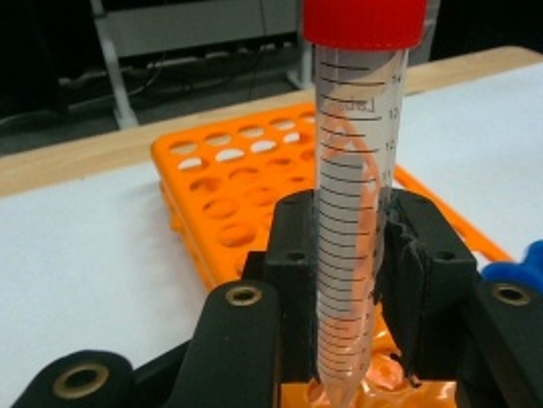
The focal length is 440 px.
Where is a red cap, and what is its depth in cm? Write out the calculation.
Location: (365, 7)
Opposite edges: (304, 11), (425, 11)
Size in pixels = 425 - 304 = 121 px
True size ≈ 1.7 cm
Distance from the camera = focal length · true size / size in pixels = 440 · 1.7 / 121 = 6.2 cm
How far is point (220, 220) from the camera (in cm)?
21.6
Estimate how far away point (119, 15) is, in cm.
144.5
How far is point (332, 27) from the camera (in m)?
0.062
